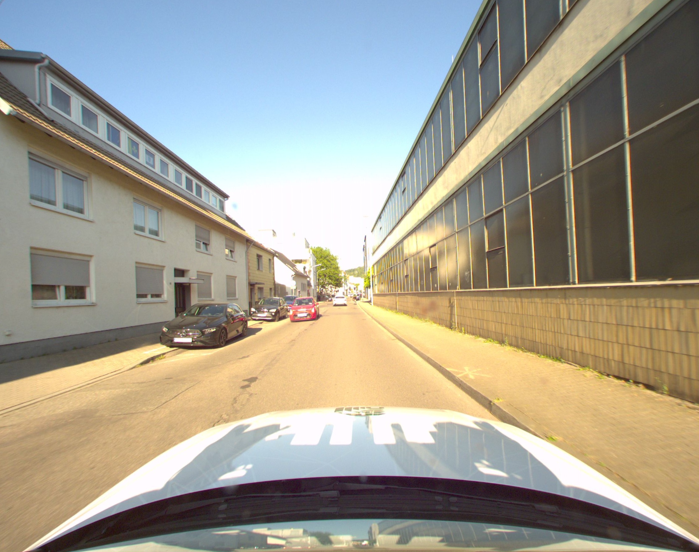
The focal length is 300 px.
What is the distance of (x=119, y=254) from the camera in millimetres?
11587

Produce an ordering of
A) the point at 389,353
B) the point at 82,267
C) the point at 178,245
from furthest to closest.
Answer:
1. the point at 178,245
2. the point at 82,267
3. the point at 389,353

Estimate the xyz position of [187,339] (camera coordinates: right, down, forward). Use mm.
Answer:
(-4905, 1909, 9253)

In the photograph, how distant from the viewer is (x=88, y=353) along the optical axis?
8633 mm

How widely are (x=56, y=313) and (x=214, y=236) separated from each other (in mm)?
11084

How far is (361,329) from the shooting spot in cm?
1304

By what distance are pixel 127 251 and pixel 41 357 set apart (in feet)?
16.5

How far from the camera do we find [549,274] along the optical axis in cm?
562

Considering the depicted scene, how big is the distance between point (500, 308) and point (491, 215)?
239 centimetres

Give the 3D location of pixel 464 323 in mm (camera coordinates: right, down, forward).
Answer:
(3595, 1468, 9367)

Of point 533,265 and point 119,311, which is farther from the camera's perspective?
point 119,311

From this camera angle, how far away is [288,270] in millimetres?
42137

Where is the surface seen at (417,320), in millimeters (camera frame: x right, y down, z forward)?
(3253, 2093, 14227)

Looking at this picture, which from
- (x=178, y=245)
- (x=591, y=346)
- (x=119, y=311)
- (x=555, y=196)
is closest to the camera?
(x=591, y=346)

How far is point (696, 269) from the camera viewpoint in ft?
10.8

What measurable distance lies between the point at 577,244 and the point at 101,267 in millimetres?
13597

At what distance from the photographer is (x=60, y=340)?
9.05m

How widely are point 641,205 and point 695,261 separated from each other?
96 centimetres

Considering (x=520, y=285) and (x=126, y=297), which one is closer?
(x=520, y=285)

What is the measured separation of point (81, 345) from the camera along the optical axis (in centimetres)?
972

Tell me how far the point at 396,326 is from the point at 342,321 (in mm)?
5664

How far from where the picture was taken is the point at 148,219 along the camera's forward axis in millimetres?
13603

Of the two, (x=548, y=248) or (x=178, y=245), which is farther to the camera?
(x=178, y=245)
